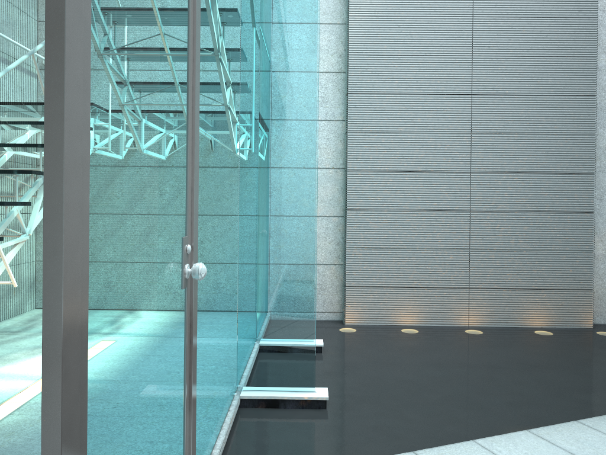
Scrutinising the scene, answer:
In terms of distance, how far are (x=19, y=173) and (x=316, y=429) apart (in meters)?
1.88

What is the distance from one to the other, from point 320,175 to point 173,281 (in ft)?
10.3

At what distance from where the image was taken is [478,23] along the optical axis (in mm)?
4204

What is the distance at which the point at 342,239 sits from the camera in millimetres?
4406

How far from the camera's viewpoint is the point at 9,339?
3441 mm

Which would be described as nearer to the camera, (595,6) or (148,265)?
(148,265)

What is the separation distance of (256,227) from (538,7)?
3177mm

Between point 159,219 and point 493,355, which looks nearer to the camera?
point 159,219

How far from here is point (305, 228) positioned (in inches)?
99.1

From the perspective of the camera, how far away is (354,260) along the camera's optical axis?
166 inches

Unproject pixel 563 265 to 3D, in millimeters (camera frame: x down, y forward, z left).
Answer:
(446, 4198, -2082)

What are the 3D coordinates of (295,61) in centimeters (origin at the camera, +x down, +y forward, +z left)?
(-71, 251, 4)

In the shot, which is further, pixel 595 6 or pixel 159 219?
pixel 595 6

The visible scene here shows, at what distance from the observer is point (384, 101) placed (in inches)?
166

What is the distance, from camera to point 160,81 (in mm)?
1205

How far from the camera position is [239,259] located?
2.52 meters

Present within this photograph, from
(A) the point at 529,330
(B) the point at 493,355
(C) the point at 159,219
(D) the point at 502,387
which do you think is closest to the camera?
(C) the point at 159,219

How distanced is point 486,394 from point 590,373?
817 mm

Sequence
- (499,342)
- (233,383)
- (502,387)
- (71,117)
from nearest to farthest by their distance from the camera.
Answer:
(71,117)
(233,383)
(502,387)
(499,342)

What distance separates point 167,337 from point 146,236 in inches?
12.2

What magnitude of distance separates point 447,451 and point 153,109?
1.60m

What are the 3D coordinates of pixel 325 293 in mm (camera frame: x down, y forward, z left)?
(708, 4412, -192)

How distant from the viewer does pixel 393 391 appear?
2.71 meters
